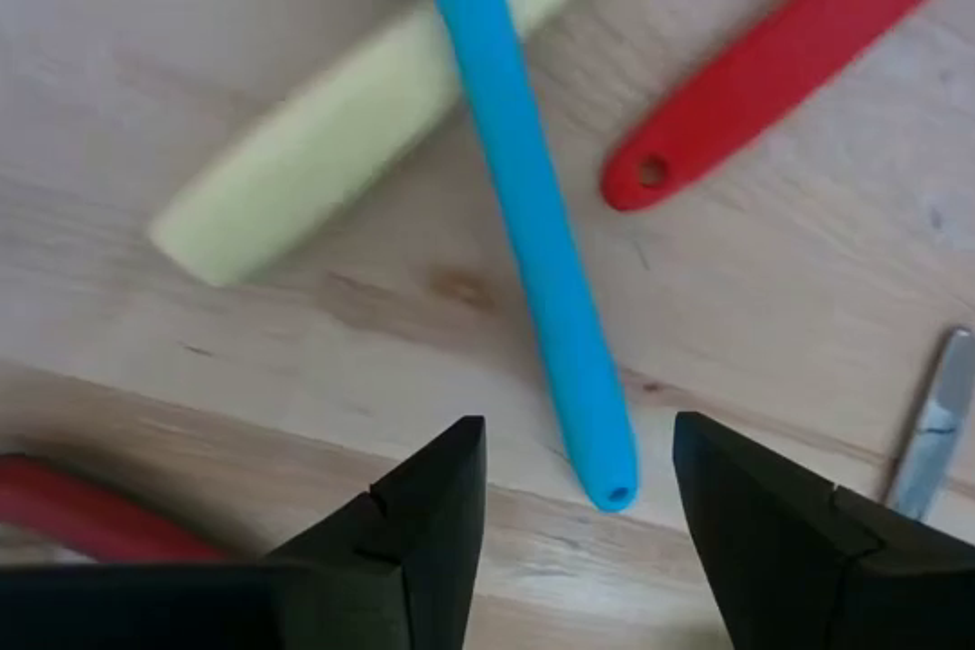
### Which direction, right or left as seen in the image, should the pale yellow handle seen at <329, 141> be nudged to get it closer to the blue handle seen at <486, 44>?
right

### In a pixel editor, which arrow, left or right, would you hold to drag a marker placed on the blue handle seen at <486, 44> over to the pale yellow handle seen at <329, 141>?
left

